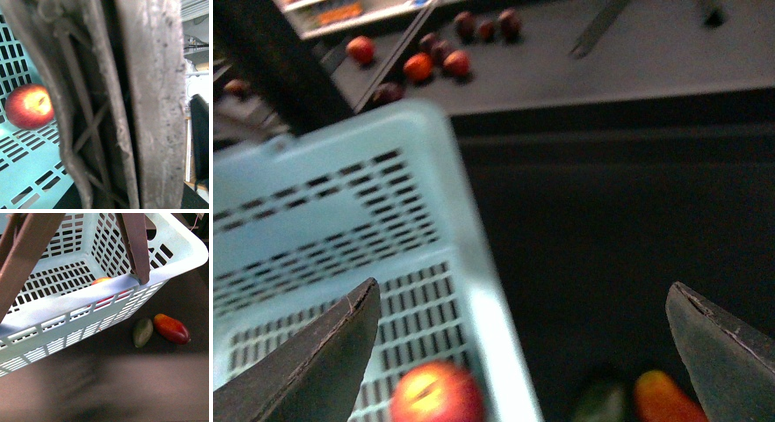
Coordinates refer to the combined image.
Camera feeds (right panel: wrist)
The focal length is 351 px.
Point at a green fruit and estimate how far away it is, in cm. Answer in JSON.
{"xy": [599, 404], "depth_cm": 41.2}
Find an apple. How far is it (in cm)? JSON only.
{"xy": [436, 395], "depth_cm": 26.4}
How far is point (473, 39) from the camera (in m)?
1.220
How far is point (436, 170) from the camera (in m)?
0.247
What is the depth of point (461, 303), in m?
0.364
